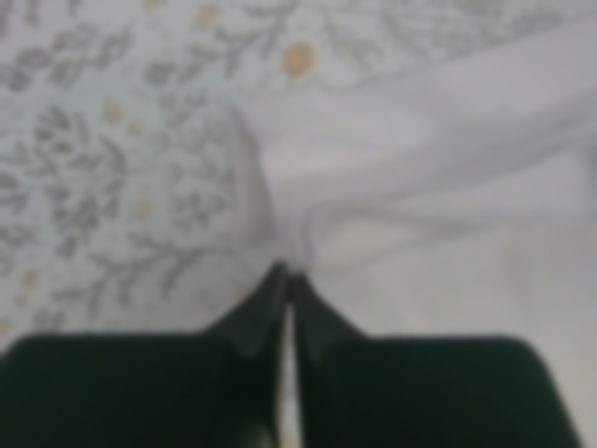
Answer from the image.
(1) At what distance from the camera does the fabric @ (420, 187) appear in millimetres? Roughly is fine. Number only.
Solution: 203
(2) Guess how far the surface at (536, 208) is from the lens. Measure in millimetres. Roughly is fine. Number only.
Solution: 216
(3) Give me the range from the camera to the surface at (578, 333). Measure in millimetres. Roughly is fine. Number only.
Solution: 226
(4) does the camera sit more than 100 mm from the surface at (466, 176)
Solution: yes
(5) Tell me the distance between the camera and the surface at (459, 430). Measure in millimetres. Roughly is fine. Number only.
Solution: 28
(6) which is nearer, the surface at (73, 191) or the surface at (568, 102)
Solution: surface at (568, 102)
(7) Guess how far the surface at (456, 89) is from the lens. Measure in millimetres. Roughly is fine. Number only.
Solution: 217
